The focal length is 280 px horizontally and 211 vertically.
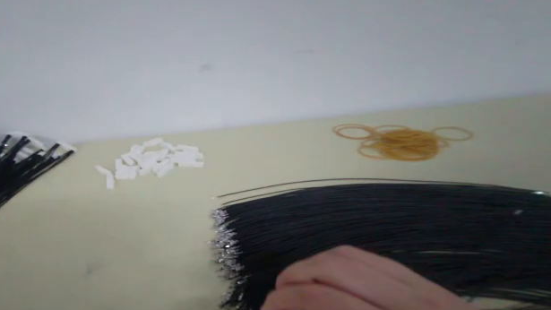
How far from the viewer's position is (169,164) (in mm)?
358

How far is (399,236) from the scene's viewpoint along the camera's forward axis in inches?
10.74

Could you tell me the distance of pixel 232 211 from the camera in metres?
0.28

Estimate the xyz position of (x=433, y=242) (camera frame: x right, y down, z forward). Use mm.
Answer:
(124, 98, 271)

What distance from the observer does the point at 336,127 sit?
1.617ft

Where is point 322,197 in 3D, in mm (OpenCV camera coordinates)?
(48, 59, 322)

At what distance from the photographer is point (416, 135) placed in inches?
17.98

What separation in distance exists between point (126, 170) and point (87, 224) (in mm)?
117

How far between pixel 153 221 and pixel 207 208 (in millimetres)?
61

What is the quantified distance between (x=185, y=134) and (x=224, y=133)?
60 mm

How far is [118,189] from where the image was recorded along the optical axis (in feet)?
0.99

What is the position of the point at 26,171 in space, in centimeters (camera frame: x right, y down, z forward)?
(-32.8, 1.8, 31.0)

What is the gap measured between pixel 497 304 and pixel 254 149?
0.29 metres

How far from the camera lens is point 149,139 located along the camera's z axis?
41.8cm

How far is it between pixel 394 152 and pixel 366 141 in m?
0.04

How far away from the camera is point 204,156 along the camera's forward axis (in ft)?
1.27

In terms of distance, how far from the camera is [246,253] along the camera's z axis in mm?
230
